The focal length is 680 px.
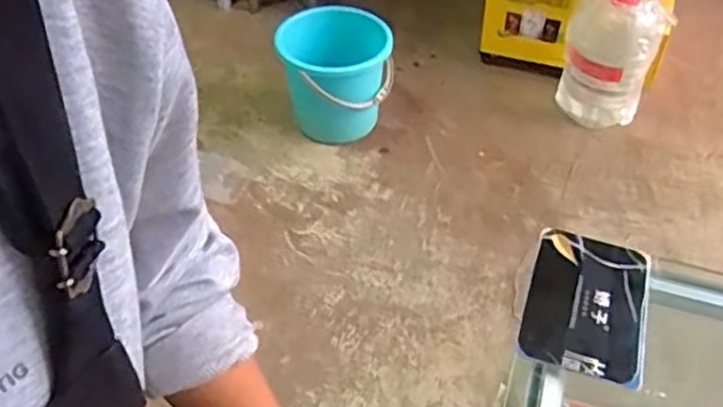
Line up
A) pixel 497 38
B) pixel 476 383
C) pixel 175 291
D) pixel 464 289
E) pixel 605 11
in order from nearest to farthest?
pixel 175 291
pixel 476 383
pixel 464 289
pixel 605 11
pixel 497 38

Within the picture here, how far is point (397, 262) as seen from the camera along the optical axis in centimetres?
170.0

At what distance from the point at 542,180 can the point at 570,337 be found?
1.397 metres

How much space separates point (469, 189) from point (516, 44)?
1.798 feet

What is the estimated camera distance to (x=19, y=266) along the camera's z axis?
231 mm

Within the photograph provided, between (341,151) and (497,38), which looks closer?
(341,151)

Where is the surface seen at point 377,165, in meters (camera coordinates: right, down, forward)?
(0.045, -0.105, 1.909)

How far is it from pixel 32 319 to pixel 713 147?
7.208 ft

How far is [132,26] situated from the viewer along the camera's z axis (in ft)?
0.863

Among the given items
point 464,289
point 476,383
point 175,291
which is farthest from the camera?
point 464,289

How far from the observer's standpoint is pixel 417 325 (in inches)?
62.92

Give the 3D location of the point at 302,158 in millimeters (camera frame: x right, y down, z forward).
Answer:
(-166, -127, 1937)

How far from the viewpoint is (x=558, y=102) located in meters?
2.130

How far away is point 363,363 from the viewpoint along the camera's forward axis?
1.530m

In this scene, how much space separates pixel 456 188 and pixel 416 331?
0.491 metres

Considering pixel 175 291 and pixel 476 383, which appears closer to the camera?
pixel 175 291

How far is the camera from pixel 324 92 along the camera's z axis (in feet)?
5.824

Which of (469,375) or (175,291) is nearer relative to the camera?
(175,291)

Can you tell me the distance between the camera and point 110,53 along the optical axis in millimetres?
269

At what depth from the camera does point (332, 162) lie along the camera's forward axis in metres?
1.938

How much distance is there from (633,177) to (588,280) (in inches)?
58.11

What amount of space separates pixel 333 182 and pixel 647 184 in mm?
898

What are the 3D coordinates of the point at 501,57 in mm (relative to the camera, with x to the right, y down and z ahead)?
(454, -472, 2182)
